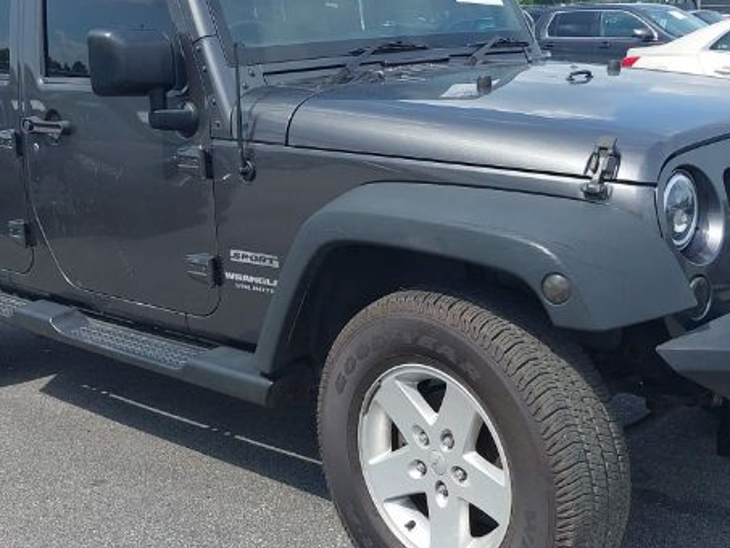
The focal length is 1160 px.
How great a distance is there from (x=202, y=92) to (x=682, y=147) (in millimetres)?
1569

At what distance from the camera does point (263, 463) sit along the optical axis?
4.49 m

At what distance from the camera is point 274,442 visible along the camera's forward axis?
4692 millimetres

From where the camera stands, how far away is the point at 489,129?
10.3ft

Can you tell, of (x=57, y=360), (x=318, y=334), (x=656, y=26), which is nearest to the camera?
(x=318, y=334)

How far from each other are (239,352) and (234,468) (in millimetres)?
755

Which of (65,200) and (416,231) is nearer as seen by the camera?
(416,231)

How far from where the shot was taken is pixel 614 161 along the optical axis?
2.91 meters

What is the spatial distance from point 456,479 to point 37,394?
9.54ft

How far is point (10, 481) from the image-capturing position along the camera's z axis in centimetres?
446

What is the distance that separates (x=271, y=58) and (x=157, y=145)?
1.62 ft

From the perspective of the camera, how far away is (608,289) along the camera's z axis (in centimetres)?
279

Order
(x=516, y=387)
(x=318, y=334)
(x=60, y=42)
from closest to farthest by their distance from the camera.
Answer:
(x=516, y=387) → (x=318, y=334) → (x=60, y=42)

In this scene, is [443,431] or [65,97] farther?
[65,97]

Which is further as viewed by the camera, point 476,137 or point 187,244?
point 187,244

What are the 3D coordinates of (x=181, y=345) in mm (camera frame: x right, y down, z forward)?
(-644, 251, 4077)

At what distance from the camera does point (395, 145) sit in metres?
3.29

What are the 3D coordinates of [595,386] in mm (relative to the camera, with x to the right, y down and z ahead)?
(595, 288, 2999)

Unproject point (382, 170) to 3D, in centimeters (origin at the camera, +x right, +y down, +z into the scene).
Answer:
(5, -30, 332)

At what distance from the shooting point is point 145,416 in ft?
16.6

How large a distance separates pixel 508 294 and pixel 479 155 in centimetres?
39

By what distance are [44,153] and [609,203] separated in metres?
2.43

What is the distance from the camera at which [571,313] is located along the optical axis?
280cm
